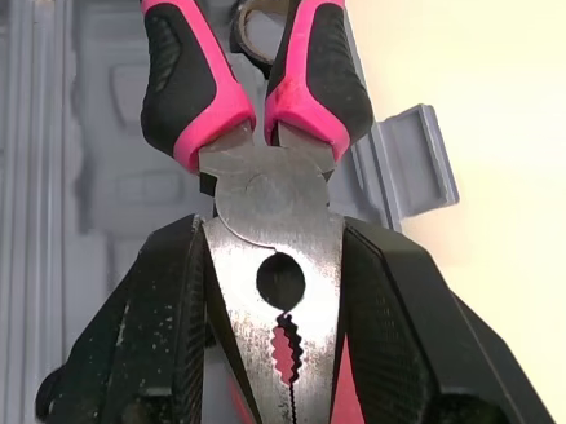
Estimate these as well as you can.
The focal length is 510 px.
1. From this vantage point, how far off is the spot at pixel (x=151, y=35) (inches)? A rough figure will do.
Approx. 4in.
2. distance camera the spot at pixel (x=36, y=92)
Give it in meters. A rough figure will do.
Approx. 0.18m.
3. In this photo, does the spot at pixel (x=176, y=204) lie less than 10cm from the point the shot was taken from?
No.
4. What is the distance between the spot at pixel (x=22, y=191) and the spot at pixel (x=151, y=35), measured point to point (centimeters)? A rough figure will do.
Approx. 9cm.
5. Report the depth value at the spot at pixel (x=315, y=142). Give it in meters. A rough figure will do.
Approx. 0.10m.
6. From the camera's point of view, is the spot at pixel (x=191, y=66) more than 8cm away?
Yes.
